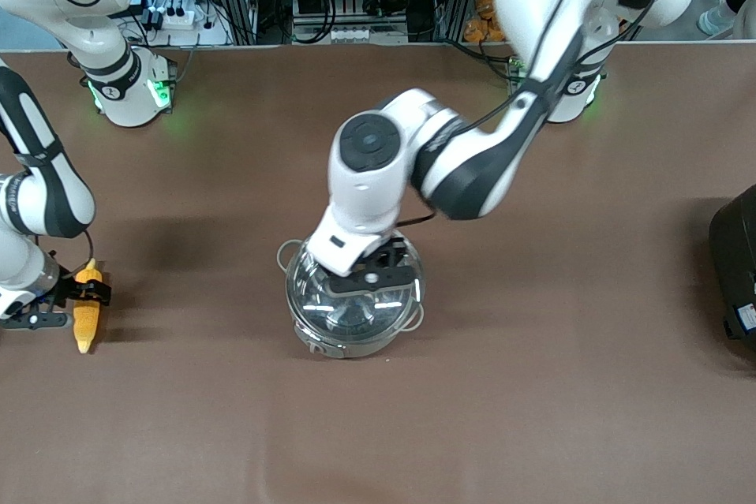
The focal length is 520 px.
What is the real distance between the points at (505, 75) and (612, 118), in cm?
27.8
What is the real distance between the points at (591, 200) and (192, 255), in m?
0.91
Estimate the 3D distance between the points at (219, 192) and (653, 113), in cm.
106.2
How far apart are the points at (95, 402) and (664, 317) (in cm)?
118.1
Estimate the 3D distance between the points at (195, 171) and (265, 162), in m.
0.17
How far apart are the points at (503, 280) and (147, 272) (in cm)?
78.0
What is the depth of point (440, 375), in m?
1.05
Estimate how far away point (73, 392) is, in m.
1.06
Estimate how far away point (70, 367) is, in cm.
107.7
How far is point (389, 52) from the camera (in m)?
1.33
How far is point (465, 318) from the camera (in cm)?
109.1
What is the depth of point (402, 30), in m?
2.21
